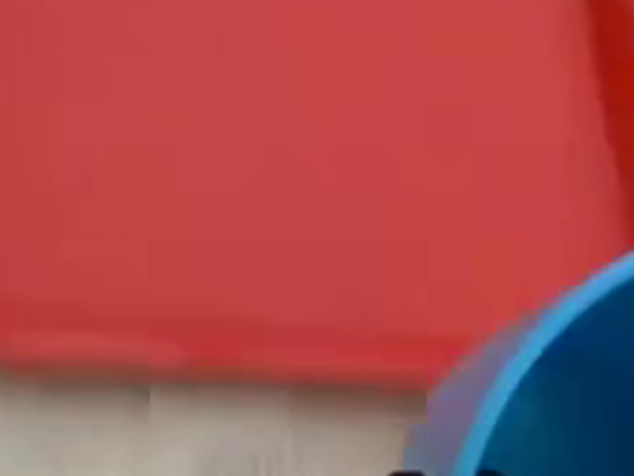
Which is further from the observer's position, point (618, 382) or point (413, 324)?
point (413, 324)

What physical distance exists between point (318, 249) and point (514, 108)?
0.374 ft

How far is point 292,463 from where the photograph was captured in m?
0.297

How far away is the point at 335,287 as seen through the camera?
327 millimetres

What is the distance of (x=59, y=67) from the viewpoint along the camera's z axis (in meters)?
0.336

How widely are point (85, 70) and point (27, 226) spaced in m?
0.065

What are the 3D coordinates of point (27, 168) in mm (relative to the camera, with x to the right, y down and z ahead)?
(-95, -22, 315)

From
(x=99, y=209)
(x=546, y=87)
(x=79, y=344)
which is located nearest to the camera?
(x=79, y=344)

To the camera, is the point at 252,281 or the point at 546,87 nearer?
the point at 252,281

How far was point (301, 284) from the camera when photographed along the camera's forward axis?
0.324 metres

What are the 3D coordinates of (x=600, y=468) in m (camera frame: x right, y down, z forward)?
(0.048, 0.039, 0.153)

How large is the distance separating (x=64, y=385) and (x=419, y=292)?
0.417ft

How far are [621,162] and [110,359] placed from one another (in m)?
0.225

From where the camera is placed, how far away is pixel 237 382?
304 millimetres

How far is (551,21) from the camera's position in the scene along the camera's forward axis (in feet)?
1.374

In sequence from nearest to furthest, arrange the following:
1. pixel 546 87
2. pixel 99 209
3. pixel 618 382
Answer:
pixel 618 382 → pixel 99 209 → pixel 546 87

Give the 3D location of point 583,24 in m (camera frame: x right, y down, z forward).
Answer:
(0.118, -0.093, 0.423)

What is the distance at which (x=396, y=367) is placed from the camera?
0.303 m

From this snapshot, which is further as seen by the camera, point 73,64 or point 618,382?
point 73,64

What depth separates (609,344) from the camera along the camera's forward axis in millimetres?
145

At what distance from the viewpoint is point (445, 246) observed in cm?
34.7

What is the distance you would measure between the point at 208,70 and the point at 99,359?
12.7 cm
